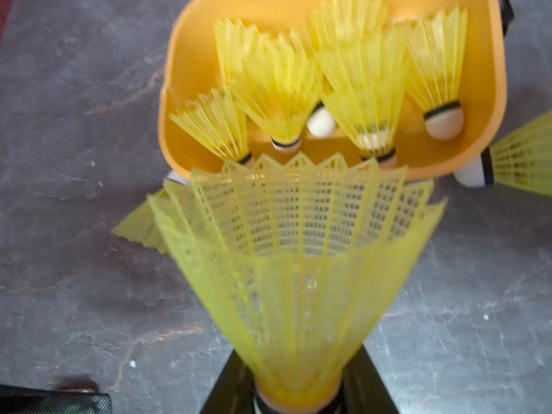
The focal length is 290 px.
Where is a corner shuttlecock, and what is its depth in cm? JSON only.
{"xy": [210, 117], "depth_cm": 21.6}
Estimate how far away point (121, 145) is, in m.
0.332
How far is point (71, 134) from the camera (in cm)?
35.9
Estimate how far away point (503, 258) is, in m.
0.207
